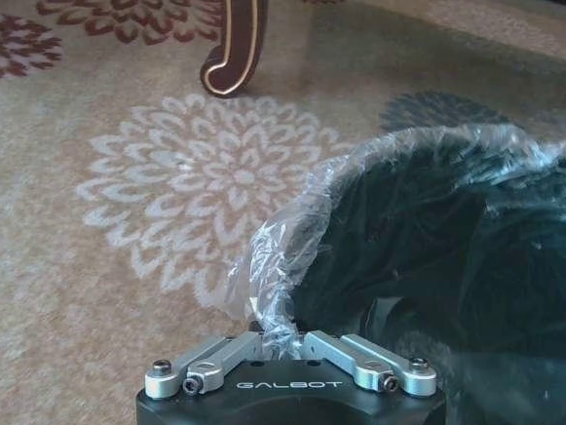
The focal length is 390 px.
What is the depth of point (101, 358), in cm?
38.3
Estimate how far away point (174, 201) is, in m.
0.525
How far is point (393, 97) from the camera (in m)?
0.807
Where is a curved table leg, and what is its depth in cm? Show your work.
Location: (228, 68)
Endpoints: (222, 41), (259, 54)
Apparent size = √((259 - 222)² + (54 - 41)²) = 39 px
True size ≈ 6.5 cm
Distance from the camera = focal length · true size / apparent size = 390 · 6.5 / 39 = 65.0 cm
